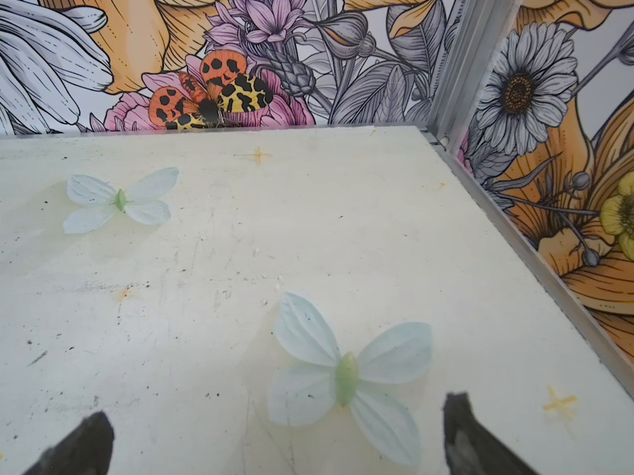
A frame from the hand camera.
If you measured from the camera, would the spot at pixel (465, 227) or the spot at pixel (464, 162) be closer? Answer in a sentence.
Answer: Checking the spot at pixel (465, 227) against the spot at pixel (464, 162), the one with less depth is the spot at pixel (465, 227).
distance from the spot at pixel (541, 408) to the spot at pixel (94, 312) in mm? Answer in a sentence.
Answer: Going straight from the spot at pixel (541, 408) to the spot at pixel (94, 312) covers 278 mm.
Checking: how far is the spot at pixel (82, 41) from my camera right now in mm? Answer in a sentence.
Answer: The distance from the camera to the spot at pixel (82, 41) is 330 mm.
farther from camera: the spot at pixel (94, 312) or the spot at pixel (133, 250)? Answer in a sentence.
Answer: Of the spot at pixel (94, 312) and the spot at pixel (133, 250), the one farther from the camera is the spot at pixel (133, 250).
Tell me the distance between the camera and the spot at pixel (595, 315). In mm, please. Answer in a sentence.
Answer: The distance between the lens and the spot at pixel (595, 315) is 313 mm.
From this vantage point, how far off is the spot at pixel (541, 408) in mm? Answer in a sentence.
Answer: In camera coordinates, the spot at pixel (541, 408) has a depth of 207 mm.
